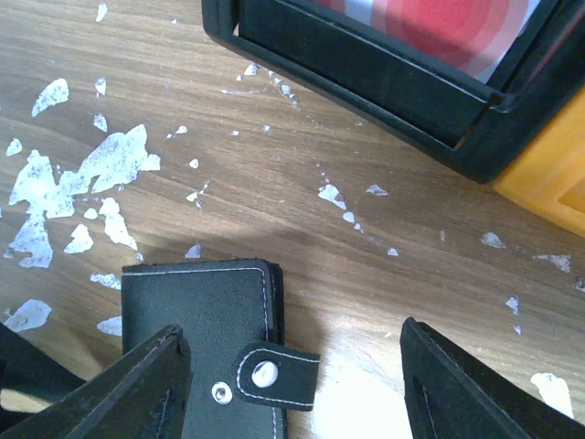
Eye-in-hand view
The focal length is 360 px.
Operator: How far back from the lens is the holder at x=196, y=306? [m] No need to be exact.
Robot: Looks like 0.15 m.
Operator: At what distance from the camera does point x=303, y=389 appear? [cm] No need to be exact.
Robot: Roughly 13 cm.
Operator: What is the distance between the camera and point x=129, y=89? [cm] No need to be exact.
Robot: 18 cm from the camera.
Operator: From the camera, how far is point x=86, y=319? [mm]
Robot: 183 mm.
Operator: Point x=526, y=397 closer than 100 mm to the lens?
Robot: yes
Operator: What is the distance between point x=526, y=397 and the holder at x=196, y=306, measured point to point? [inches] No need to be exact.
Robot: 5 in
